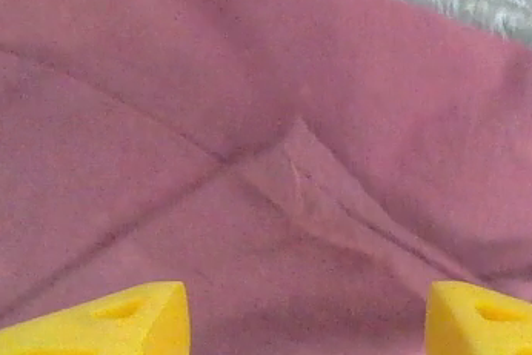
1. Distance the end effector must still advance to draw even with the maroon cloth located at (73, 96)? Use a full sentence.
The forward distance from the fingertips along the gripper's axis to the maroon cloth is 0.065 metres.
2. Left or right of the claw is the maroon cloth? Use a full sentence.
From the hand's current position, the maroon cloth is to the left.
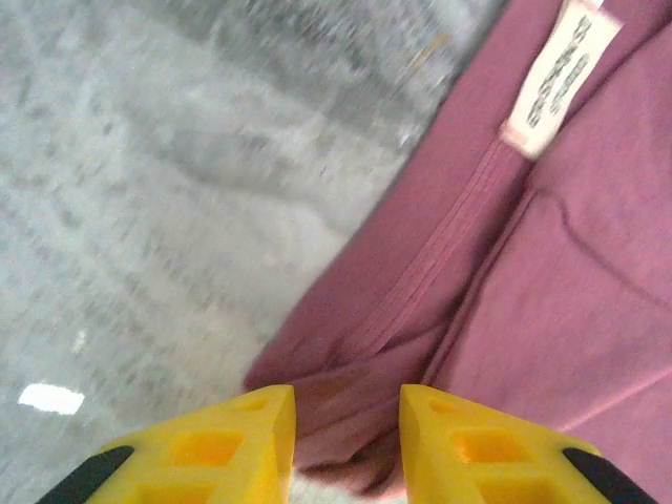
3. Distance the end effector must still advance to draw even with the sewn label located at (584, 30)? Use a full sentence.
The forward distance from the fingertips along the gripper's axis to the sewn label is 0.052 metres.
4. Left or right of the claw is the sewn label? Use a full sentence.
From the hand's current position, the sewn label is to the right.
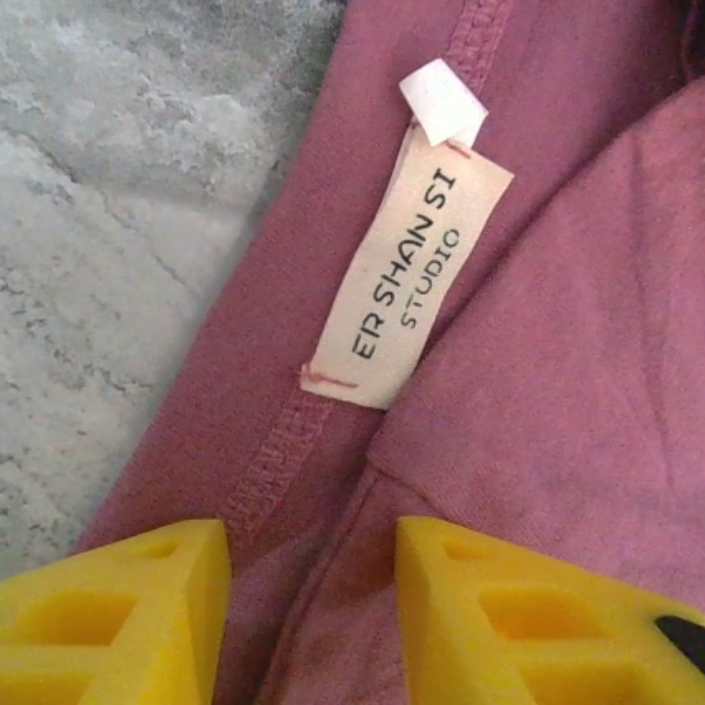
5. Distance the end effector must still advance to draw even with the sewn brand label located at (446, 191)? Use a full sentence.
The forward distance from the fingertips along the gripper's axis to the sewn brand label located at (446, 191) is 0.027 metres.
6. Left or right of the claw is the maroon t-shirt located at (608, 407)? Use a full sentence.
From the hand's current position, the maroon t-shirt is to the right.
